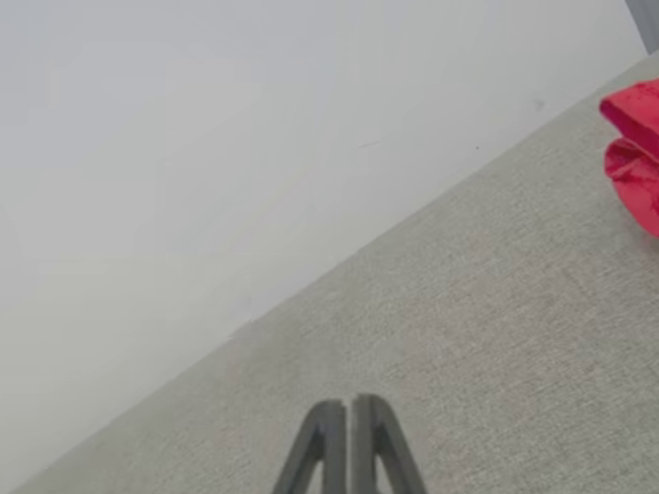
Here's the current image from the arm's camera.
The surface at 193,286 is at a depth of 67 centimetres.
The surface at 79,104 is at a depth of 60 centimetres.
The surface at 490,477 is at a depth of 23 centimetres.
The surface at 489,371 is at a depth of 27 centimetres.
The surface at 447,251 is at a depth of 37 centimetres.
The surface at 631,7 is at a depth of 60 centimetres.
